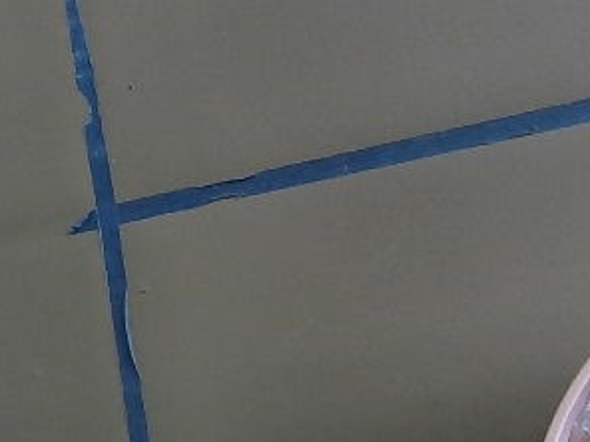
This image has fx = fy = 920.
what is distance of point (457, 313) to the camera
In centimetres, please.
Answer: about 39.4 centimetres
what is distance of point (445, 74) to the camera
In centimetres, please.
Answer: about 40.2 centimetres
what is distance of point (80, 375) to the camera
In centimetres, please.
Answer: about 43.1 centimetres
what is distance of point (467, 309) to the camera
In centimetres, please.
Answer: about 39.3 centimetres
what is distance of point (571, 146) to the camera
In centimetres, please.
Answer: about 38.8 centimetres
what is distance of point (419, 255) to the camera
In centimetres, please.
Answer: about 40.0 centimetres
